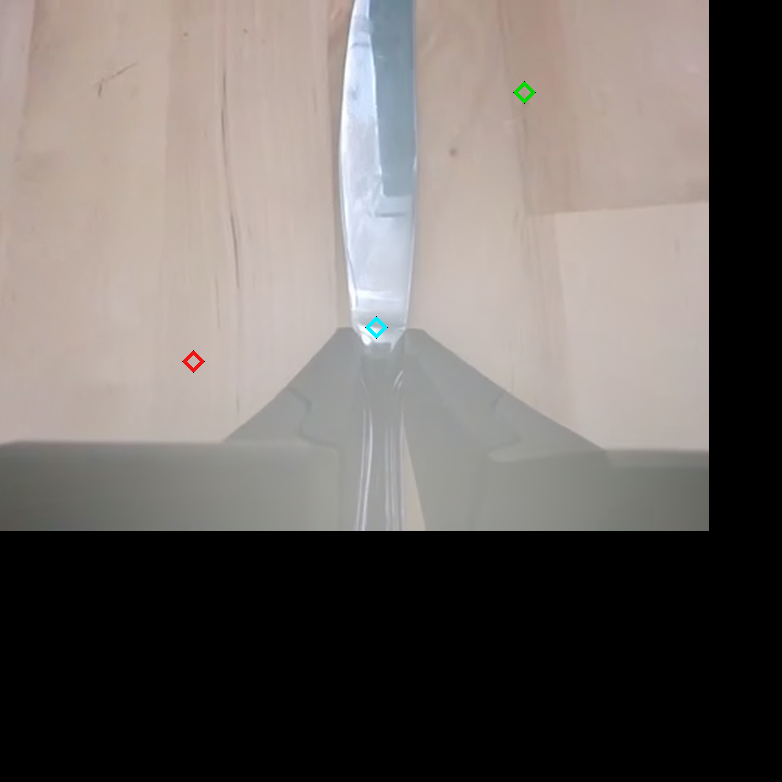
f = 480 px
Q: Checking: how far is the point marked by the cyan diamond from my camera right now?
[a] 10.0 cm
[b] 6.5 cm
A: a
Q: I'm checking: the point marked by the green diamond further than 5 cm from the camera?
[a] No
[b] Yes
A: b
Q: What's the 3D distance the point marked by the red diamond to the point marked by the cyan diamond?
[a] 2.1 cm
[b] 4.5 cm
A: b
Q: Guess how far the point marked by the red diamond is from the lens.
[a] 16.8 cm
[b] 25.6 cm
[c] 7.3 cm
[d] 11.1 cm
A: d
